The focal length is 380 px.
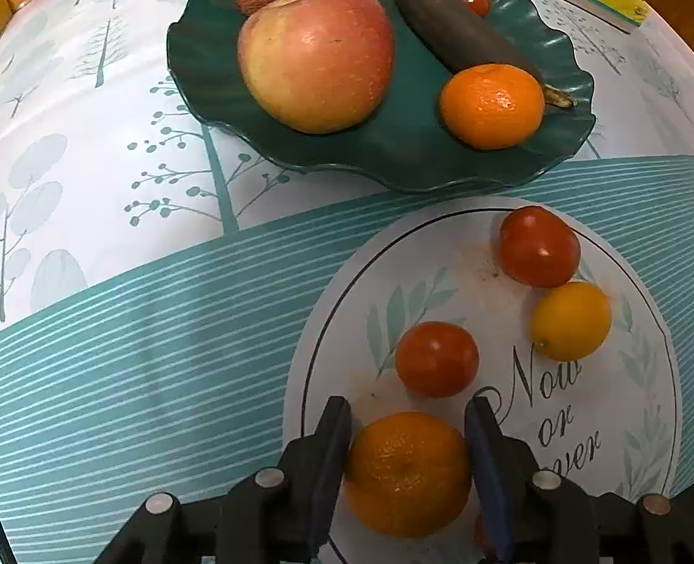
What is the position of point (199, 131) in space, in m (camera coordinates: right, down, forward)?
(-0.072, -0.071, 0.160)

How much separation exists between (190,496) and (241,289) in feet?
0.26

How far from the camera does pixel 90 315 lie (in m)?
0.13

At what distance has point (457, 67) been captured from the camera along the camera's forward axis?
167 millimetres

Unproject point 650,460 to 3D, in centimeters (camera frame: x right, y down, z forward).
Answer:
(14.9, 8.8, 12.7)

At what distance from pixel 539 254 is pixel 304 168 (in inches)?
3.64

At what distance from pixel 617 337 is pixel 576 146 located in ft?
0.32

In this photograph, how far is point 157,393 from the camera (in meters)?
0.12

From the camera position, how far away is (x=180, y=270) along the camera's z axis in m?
0.14

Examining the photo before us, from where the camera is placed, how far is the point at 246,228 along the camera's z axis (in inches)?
5.75

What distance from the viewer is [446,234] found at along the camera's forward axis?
0.503 feet

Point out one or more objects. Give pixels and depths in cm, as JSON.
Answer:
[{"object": "round mat", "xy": [650, 450], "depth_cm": 12.9}]

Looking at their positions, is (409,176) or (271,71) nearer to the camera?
(271,71)

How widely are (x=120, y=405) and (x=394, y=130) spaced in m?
0.16

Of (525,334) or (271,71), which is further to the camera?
(525,334)

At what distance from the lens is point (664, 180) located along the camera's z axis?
7.48 inches

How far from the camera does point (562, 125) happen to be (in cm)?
16.0
